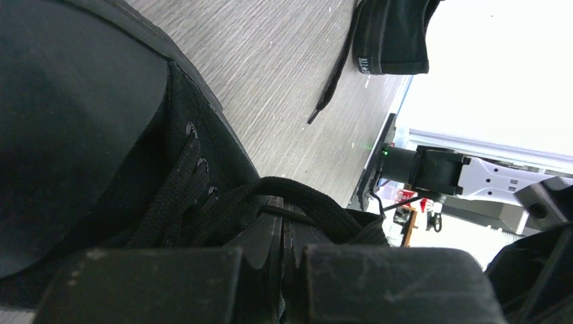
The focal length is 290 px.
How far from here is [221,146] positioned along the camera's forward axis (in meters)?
0.12

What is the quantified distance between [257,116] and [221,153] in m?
0.08

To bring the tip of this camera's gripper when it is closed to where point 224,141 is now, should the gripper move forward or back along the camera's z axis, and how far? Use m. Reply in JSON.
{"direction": "back", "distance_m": 0.027}

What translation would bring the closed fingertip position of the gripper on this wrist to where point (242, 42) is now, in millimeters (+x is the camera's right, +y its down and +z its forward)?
(-22, -86, 15)

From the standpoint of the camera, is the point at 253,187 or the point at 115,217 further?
the point at 253,187

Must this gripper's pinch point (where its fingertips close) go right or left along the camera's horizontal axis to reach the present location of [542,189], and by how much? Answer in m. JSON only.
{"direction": "right", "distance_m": 0.103}

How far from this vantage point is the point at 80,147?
0.06 metres

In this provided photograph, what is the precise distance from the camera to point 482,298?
0.101 feet

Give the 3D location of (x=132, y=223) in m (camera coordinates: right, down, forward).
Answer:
(-0.042, 0.017, 0.080)

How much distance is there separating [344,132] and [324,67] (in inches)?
4.32

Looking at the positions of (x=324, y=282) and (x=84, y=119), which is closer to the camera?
(x=324, y=282)

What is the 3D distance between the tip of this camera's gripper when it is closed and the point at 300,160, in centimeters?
12.2

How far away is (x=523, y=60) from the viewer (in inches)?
22.86

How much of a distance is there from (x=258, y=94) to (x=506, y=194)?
1.359 feet

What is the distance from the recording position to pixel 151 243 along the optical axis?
0.08m

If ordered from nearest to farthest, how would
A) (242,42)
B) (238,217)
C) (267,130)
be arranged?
(238,217), (242,42), (267,130)

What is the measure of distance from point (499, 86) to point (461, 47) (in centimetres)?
12.9

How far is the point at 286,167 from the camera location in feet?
0.81

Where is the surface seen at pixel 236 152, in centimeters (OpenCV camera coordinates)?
(-2.2, -0.5, 13.0)

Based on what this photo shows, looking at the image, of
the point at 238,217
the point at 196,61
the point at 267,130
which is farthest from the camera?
the point at 267,130

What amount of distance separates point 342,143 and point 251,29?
220mm

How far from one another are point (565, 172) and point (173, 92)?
2.982 feet

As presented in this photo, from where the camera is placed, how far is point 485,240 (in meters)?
3.15

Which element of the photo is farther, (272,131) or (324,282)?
(272,131)

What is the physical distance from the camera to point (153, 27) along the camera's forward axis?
0.267 ft

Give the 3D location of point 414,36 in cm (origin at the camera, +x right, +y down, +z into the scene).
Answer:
(12.9, -12.7, 29.2)

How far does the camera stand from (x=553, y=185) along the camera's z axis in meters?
0.11
